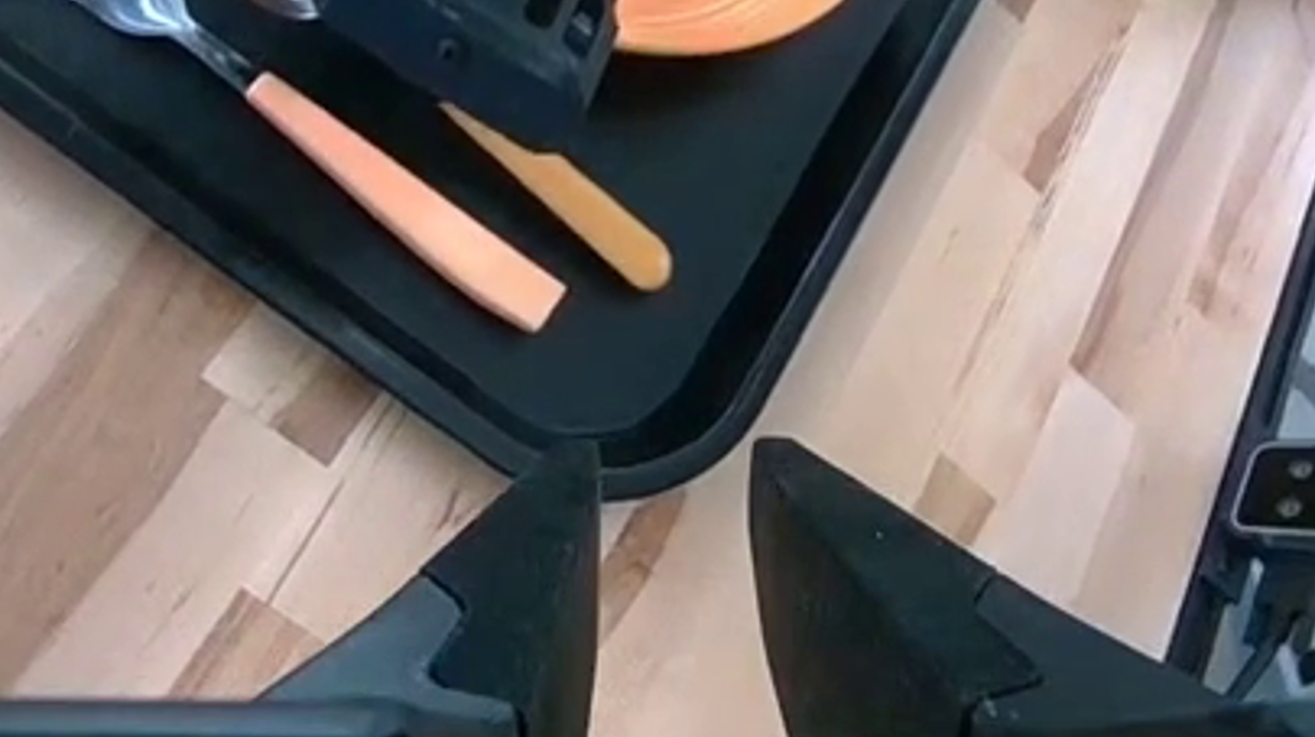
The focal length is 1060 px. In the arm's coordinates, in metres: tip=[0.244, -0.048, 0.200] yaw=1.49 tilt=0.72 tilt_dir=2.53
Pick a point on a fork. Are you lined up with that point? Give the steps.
Fork: pixel (336, 150)
Where the gripper would land if it went straight down: (325, 551)
Error right in the image ≈ -0.007 m
Error up in the image ≈ 0.115 m
Image right, in the arm's axes = (cos(yaw), sin(yaw)) = (cos(1.49), sin(1.49)) = (0.081, 0.997)
Image up, in the arm's axes = (-sin(yaw), cos(yaw)) = (-0.997, 0.081)
Move = error right × image right + error up × image up = -0.007 × (0.081, 0.997) + 0.115 × (-0.997, 0.081) = (-0.115, 0.002) m
Target = tip + move = (0.244, -0.048) + (-0.115, 0.002) = (0.129, -0.046) m
Distance to move = √((-0.115)² + 0.002²) = 0.115 m
Lined up (within 0.02 m)? 0.115 ≥ 0.02, so no
